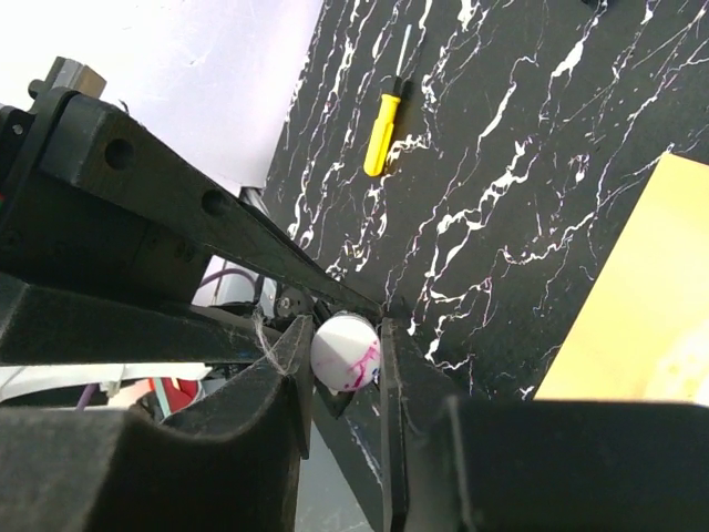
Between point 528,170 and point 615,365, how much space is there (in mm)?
154

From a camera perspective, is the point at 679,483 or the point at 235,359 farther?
the point at 235,359

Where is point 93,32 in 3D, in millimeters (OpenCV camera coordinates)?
(-302, -271, 568)

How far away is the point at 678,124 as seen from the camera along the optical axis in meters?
0.28

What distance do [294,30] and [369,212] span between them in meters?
0.32

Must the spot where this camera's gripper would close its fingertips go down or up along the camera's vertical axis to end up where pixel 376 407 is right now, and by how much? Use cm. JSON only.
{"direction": "down", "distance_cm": 13.1}

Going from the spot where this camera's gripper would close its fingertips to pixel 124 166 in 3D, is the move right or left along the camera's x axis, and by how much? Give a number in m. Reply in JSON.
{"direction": "left", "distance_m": 0.058}

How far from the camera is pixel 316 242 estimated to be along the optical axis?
2.018 ft

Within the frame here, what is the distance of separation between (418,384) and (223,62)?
663mm

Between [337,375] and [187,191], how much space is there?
70 millimetres

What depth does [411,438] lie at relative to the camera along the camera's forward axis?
6.2cm

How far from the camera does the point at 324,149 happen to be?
603 millimetres

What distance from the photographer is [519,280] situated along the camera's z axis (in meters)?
0.37

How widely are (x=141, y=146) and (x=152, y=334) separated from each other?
5.4 centimetres

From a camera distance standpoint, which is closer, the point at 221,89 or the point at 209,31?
the point at 209,31

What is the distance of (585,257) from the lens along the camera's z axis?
0.32m

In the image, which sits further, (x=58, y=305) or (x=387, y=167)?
(x=387, y=167)

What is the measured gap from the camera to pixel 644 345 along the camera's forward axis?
289 millimetres

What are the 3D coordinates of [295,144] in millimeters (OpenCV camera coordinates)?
(-80, -166, 665)

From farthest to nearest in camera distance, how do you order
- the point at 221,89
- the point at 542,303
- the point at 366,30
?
the point at 221,89 > the point at 366,30 > the point at 542,303

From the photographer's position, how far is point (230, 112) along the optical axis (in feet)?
2.30

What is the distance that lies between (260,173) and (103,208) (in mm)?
645

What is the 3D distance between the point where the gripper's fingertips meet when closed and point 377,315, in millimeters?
38

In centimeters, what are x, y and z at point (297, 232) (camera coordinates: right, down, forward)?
(-7.6, -4.6, 65.5)

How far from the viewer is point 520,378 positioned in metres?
0.36

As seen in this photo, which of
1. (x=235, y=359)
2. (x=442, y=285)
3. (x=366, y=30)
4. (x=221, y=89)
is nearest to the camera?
(x=235, y=359)

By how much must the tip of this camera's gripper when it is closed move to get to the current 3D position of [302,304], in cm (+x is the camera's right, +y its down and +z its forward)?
(-6.4, 3.1, 48.0)
